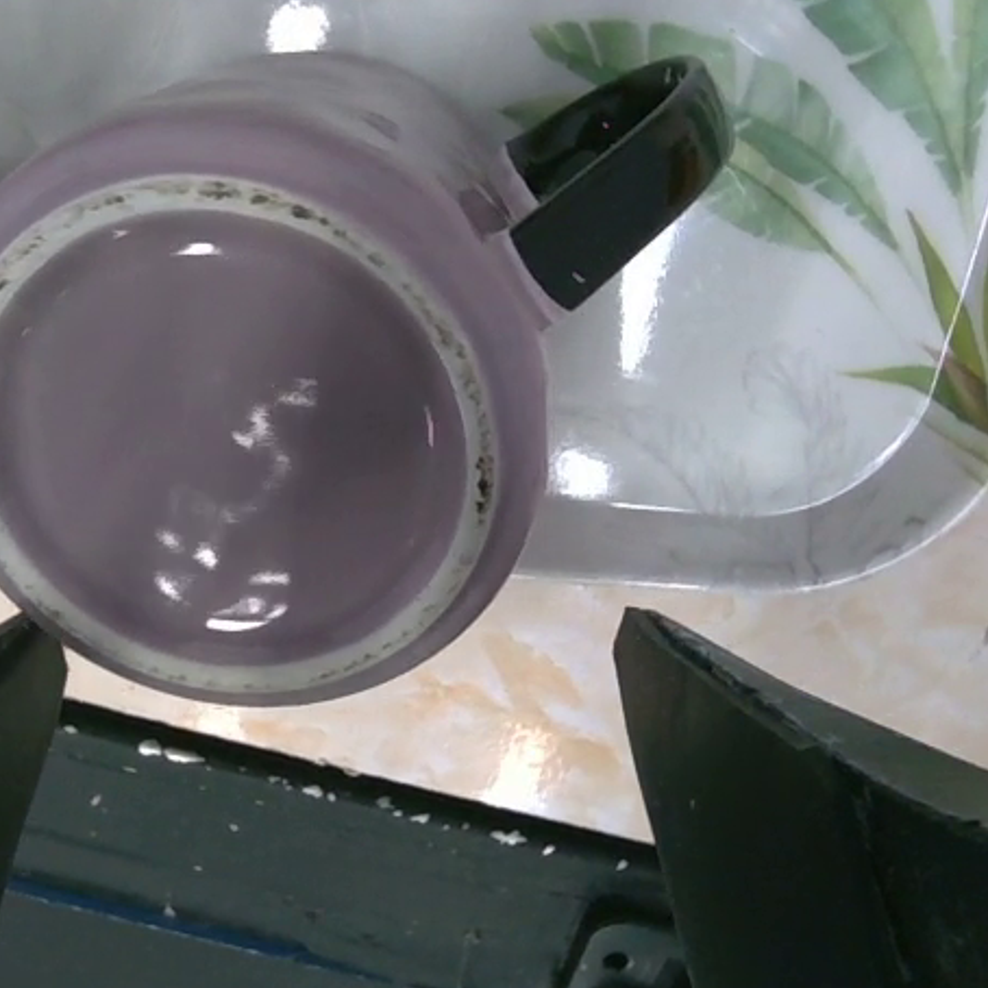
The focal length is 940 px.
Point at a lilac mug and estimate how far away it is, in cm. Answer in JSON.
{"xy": [262, 281], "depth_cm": 10.5}
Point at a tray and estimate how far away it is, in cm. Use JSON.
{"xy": [799, 368], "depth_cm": 19.1}
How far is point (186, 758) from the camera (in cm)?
25.5
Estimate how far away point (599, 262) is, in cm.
11.8
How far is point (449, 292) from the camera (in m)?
0.102
